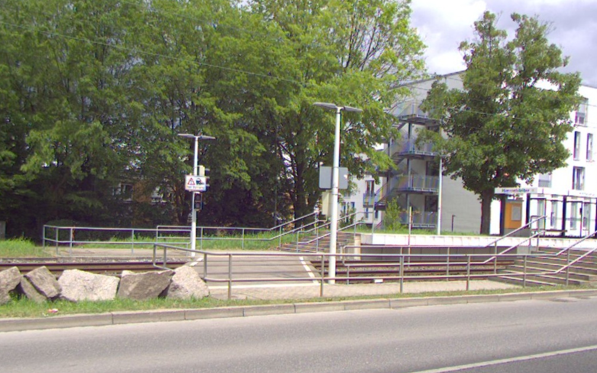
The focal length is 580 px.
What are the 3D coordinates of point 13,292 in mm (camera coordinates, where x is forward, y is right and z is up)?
(7901, -4129, -1476)

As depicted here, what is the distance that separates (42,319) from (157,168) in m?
30.5

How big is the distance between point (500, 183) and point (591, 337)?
1061 inches

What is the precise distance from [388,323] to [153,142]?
23001 millimetres

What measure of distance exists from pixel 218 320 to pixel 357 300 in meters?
3.34

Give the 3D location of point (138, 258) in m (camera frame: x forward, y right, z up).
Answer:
(17.87, -5.09, -2.17)

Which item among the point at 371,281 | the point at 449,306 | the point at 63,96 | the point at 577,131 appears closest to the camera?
the point at 449,306

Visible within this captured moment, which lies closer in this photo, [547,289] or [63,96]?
[547,289]

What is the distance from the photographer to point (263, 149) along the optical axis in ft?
118

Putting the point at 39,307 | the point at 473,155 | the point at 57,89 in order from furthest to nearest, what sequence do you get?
the point at 473,155 → the point at 57,89 → the point at 39,307

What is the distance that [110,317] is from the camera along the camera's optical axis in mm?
7858

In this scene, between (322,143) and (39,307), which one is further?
(322,143)

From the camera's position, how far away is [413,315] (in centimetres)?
957

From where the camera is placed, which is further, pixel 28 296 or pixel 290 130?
pixel 290 130

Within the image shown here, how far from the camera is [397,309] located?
10.2m

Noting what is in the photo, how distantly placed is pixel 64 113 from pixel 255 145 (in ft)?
35.7

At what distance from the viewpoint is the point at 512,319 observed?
387 inches

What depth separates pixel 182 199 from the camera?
36550 mm

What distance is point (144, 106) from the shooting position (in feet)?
99.0

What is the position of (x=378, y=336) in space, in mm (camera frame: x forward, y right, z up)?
(7754, 1024, -1892)

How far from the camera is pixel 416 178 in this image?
182 feet

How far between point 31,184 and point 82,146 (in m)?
3.40

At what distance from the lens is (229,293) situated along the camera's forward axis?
32.8 ft
